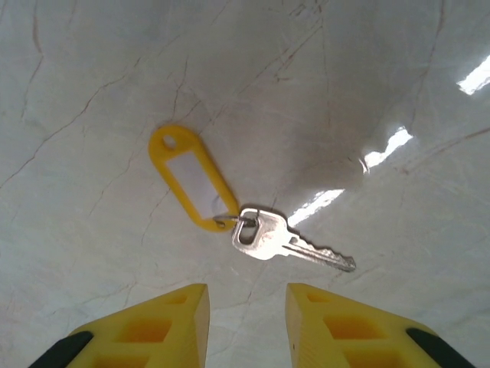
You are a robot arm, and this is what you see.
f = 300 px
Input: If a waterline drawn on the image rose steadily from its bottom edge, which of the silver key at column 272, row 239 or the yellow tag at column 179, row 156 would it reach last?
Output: the yellow tag
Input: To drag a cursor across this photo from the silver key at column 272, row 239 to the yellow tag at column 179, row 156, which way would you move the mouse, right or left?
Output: left
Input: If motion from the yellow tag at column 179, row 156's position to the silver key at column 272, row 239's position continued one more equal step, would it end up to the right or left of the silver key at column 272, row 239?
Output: right
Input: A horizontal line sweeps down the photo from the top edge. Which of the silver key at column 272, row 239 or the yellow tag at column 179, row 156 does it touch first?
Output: the yellow tag
